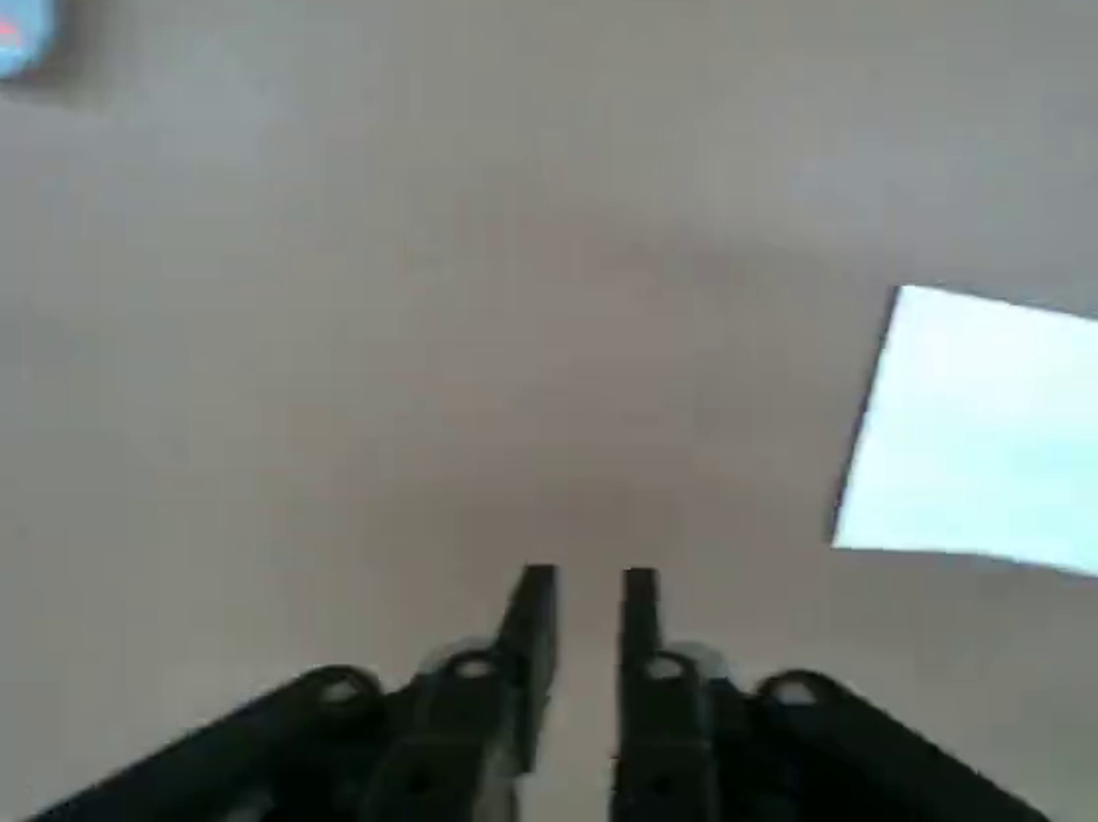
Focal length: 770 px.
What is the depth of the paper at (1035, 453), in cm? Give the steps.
Real span ≈ 20.5 cm
Edge pixels: (1015, 558), (1062, 314)
Apparent span = √((1062 − 1015)² + (558 − 314)²) = 248 px
Depth = focal length × real span ÷ apparent span = 770 × 20.5 ÷ 248 = 63.6 cm
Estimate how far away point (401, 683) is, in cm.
55.0
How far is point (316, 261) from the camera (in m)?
0.47
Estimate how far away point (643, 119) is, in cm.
49.3
